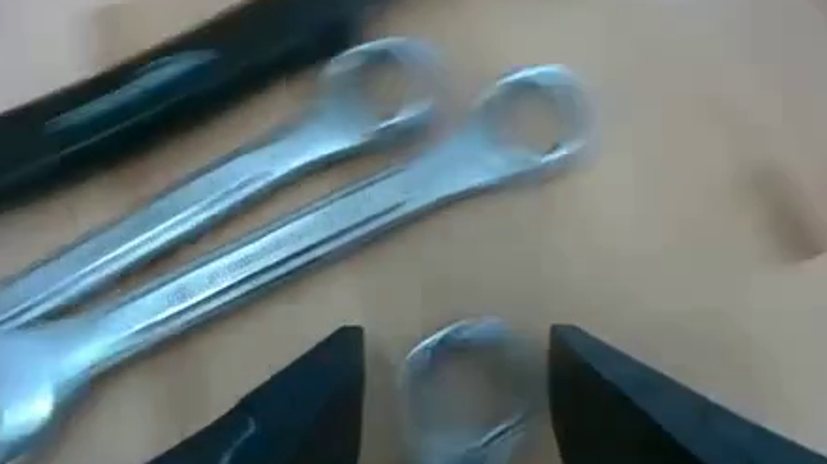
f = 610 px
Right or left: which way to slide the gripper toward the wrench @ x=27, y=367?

left

